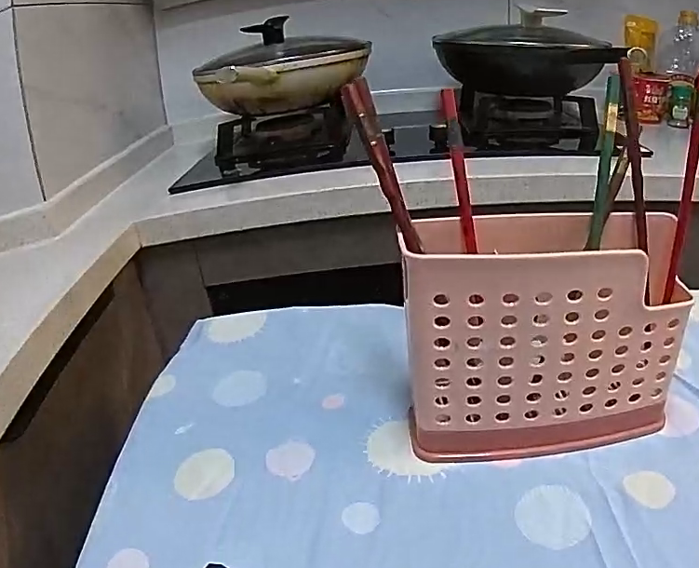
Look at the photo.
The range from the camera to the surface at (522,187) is 0.746 m.
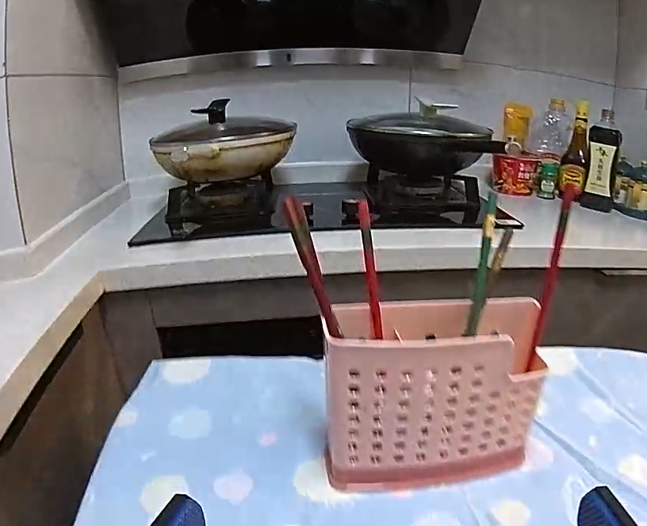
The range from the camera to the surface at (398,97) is 1.284 m.
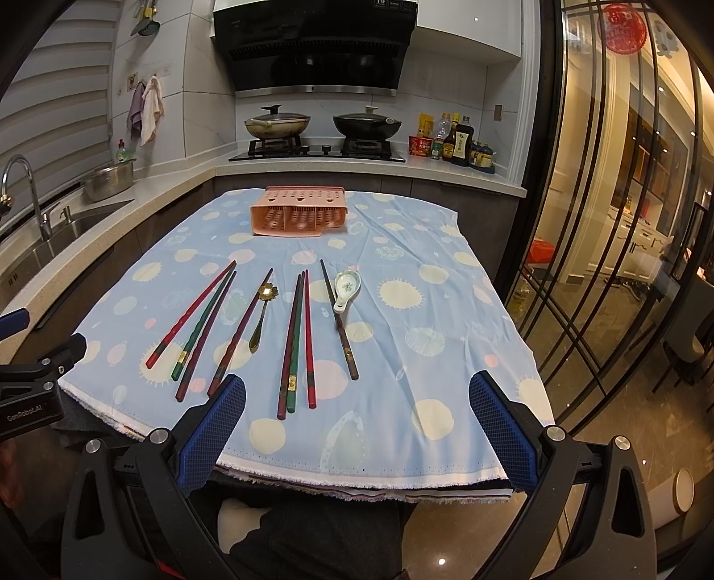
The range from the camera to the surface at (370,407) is 0.249 m.
